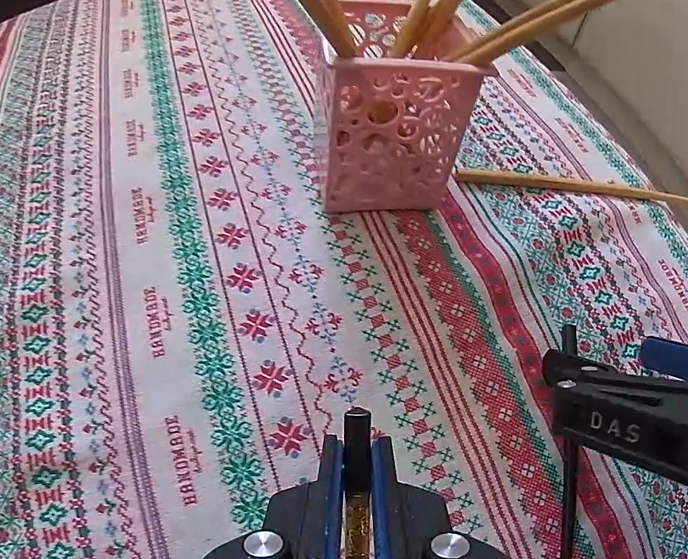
Give me the range from the camera to the tablecloth at x=87, y=293. Report lengths in cm. No need to be exact. Number only.
23
Give me the range from the camera to the black chopstick at x=357, y=449. Report lengths in cm. No need to be exact. Number only.
11
Give me the range from the camera to the spot at pixel x=422, y=256. Report lengths in cm. No need to be exact. Number only.
26
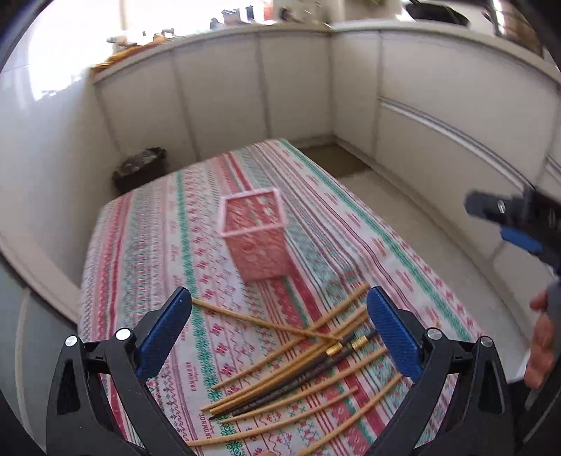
Give me the range from the camera to the pink holder at x=258, y=235. Report lengths in cm. No need to be exact. Number only.
26
Give me the range from the camera to the striped cloth at x=147, y=267. Report lengths in cm. No need to be exact. Number only.
33
Give me the range from the camera to the spot at pixel x=311, y=393. Report lengths in cm. No need to be exact. Number only.
19
